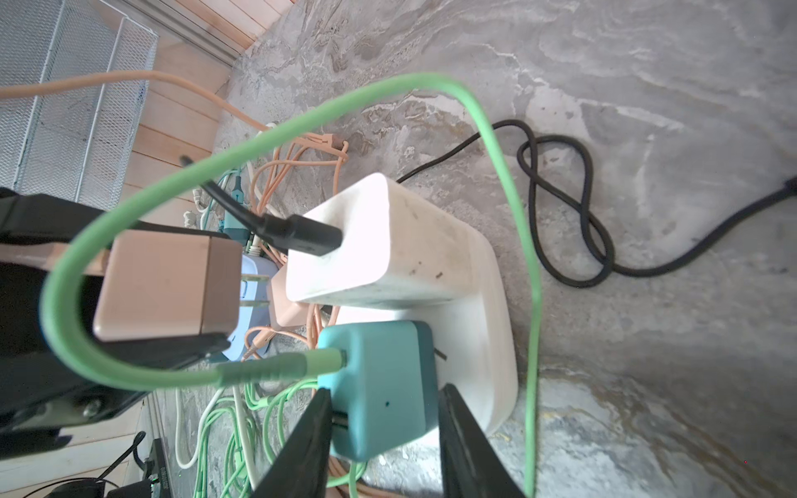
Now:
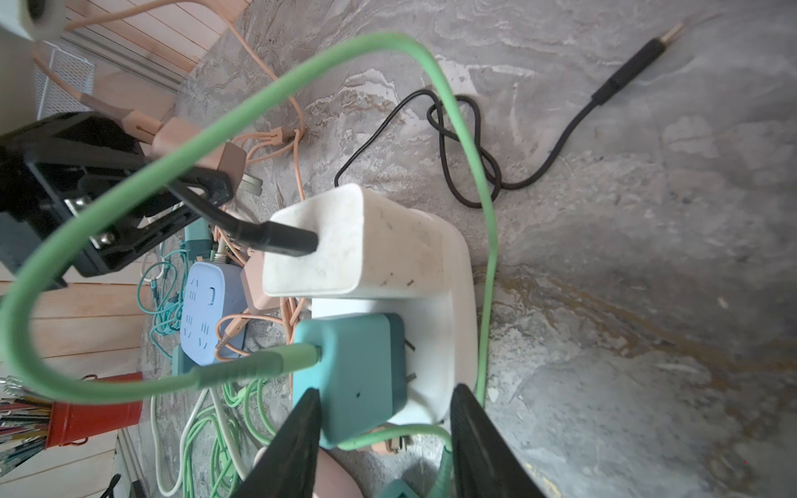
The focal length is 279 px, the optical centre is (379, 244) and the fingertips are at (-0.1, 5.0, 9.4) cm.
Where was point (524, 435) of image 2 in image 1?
out of view
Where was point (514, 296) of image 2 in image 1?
[610, 412]
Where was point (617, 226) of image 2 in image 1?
[794, 374]
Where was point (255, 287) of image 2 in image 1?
[279, 300]
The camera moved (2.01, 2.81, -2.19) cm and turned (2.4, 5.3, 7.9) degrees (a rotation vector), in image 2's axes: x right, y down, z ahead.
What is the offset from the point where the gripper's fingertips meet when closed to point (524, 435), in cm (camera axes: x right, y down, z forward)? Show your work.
Same point in image 1: out of view, so can't triangulate
Estimated depth ≈ 12.1 cm
Right of the camera ≈ 6.3 cm
Down from the camera ≈ 7.8 cm
From the fingertips = (right, down, depth) - fingertips = (6.3, 7.8, 12.1) - (-0.1, 5.0, 9.4) = (6.4, 2.8, 2.7) cm
Is that point where the fingertips would close? no
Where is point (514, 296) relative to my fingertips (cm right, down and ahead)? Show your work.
Same point in image 1: (610, 412)
Lens distortion: small
Without the rotation = (610, 412) rotated by (-2.4, -5.3, -7.9) degrees = (594, 385)
Shift in y = 385 - 296 = 89 px
Pixels from centre = 385 - 244 = 141 px
Depth = (focal length · move down - pixels from centre · move ahead) / shift = (279 · 2.81 - 141 · (-2.19)) / 89 = (783.99 - (-308.79)) / 89 = 1092.78 / 89 = 12.3 cm
Right of the camera ≈ 5.9 cm
Down from the camera ≈ 2.1 cm
From the fingertips = (right, down, depth) - fingertips = (5.9, 2.1, 12.3) - (-0.1, 5.0, 9.4) = (6.0, -2.9, 2.9) cm
Is that point where the fingertips would close? no
